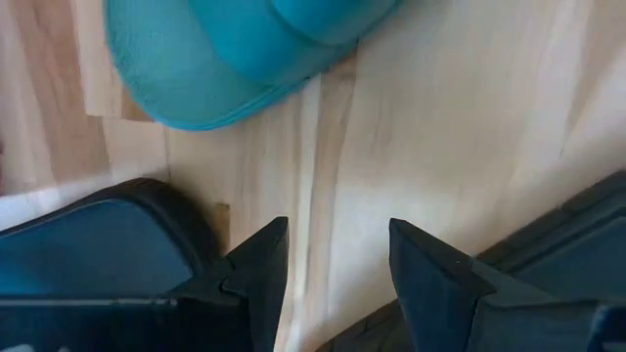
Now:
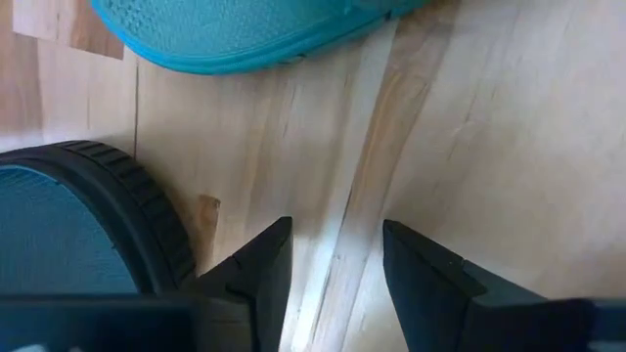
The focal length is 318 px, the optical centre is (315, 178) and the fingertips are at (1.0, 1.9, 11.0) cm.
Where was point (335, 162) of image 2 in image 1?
[298, 170]
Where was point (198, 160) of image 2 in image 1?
[213, 181]
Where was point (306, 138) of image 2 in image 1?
[277, 157]
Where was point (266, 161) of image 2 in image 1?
[255, 176]
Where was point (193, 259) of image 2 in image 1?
[219, 248]
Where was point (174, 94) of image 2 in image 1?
[190, 141]
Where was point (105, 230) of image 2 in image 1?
[162, 232]
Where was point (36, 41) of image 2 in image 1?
[101, 119]
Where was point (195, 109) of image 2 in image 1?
[204, 148]
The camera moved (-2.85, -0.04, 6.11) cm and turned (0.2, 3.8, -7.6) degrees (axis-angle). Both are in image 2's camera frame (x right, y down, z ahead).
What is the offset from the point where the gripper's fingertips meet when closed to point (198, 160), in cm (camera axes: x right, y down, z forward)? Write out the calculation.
In image 1: (213, 181)
Lens distortion: small
Corrected for the turn = (213, 181) rotated by (-0.2, -3.8, 7.6) degrees = (190, 167)
Parallax in x = 190 - 198 = -8 px, too small to triangulate
Estimated depth ≈ 11.8 cm
Right of the camera = (x - centre x) × depth / focal length = (198 - 315) × 11.8 / 318 = -4.3 cm
Down from the camera = (y - centre y) × depth / focal length = (160 - 178) × 11.8 / 318 = -0.7 cm
From the fingertips = (right, down, depth) - fingertips = (-4.3, -0.7, 11.8) - (1.0, 1.9, 11.0) = (-5.3, -2.6, 0.8) cm
Would closing now pinch that exact spot? no
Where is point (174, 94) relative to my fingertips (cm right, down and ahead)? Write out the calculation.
In image 1: (190, 141)
Lens distortion: small
Corrected for the turn = (190, 141) rotated by (-0.2, -3.8, 7.6) degrees = (171, 123)
Parallax in y = 123 - 94 = 29 px
Pixels from centre = 123 - 178 = -55 px
Depth = (focal length × move down - pixels from centre × move ahead) / parallax = (318 × (-0.04) - (-55) × 6.11) / 29 = (-12.72 - (-336.05)) / 29 = 323.33 / 29 = 11.1 cm
Right of the camera = (x - centre x) × depth / focal length = (174 - 315) × 11.1 / 318 = -4.9 cm
Down from the camera = (y - centre y) × depth / focal length = (94 - 178) × 11.1 / 318 = -2.9 cm
From the fingertips = (right, down, depth) - fingertips = (-4.9, -2.9, 11.1) - (1.0, 1.9, 11.0) = (-5.9, -4.8, 0.1) cm
Would closing now pinch that exact spot? no
